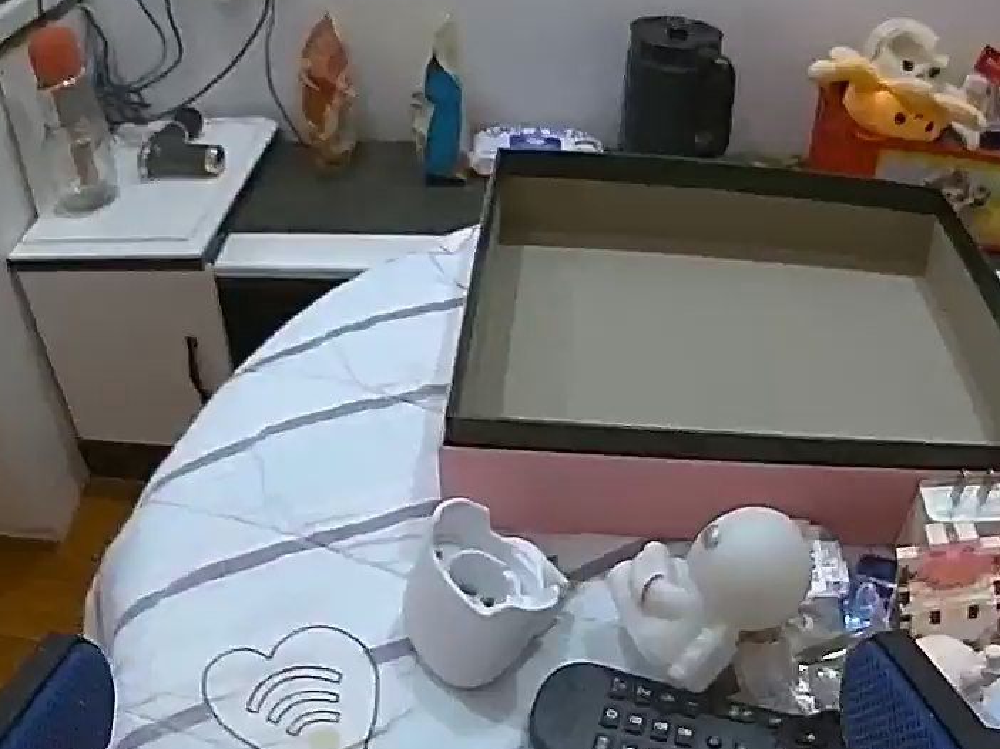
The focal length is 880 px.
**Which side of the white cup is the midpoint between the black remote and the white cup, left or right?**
right

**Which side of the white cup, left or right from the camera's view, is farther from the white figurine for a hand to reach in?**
left

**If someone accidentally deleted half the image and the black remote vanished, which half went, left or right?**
right

